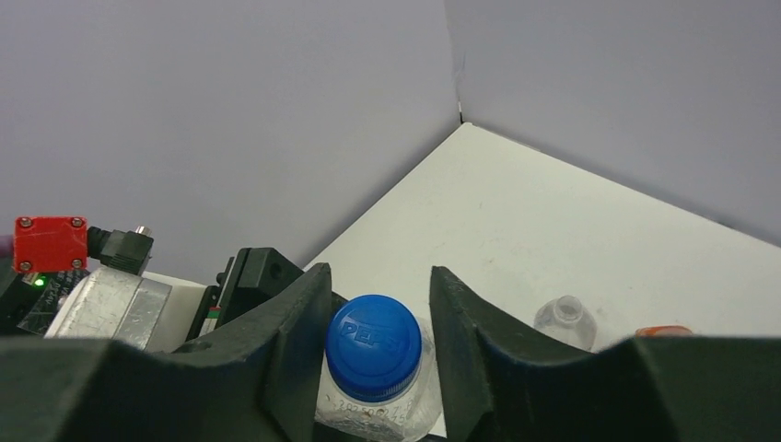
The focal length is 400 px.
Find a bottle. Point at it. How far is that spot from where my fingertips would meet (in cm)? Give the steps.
Where the fingertips would meet: at (379, 269), depth ~ 14.9 cm
Bottle: at (565, 321), depth ~ 45.2 cm
Forward = object depth - fingertip depth = 45.2 - 14.9 = 30.3 cm
Right of the fingertips ~ 20.5 cm
Down from the fingertips ~ 9.7 cm
Straight-line distance = sqrt(forward**2 + right**2 + down**2) = sqrt(30.3**2 + 20.5**2 + 9.7**2) = 37.8 cm
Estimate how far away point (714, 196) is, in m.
0.65
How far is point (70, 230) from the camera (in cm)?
13.2
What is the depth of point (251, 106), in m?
0.59
